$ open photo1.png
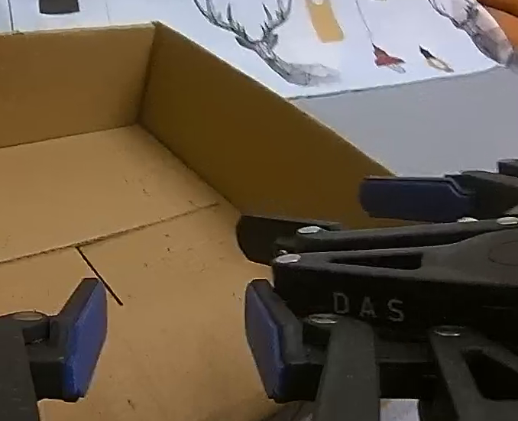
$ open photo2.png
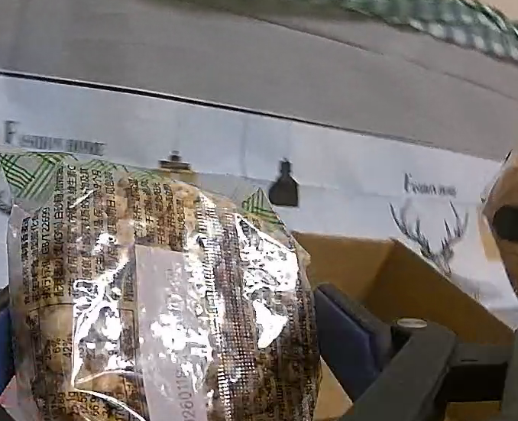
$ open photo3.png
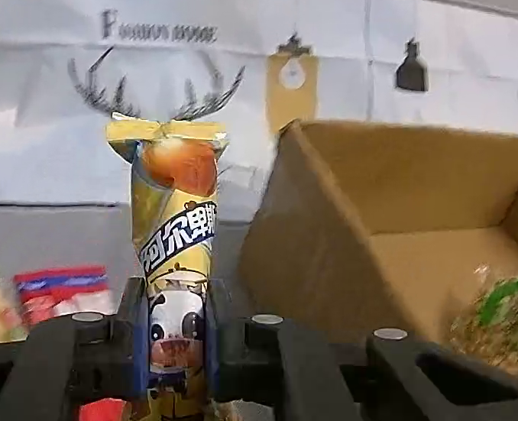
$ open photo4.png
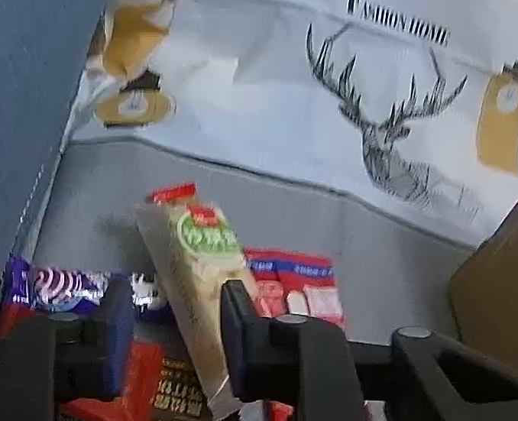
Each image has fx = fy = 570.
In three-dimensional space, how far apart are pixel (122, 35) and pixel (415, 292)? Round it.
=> Approximately 12 inches
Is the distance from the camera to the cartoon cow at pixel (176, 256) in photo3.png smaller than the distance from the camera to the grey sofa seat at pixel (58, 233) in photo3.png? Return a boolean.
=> True
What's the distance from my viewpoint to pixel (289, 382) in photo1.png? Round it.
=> Approximately 4 inches
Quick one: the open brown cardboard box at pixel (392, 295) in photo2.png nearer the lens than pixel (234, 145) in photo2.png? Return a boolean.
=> True
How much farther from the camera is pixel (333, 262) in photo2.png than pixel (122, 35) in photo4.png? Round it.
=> 4 inches
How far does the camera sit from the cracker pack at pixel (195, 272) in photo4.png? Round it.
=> Approximately 11 inches
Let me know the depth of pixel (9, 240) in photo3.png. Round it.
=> Approximately 15 inches
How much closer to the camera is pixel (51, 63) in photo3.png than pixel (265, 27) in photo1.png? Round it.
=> 12 inches
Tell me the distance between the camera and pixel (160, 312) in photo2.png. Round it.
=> Approximately 5 inches
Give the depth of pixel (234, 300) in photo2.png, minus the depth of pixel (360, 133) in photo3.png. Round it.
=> -11 inches
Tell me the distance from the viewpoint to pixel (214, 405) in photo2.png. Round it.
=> Approximately 5 inches
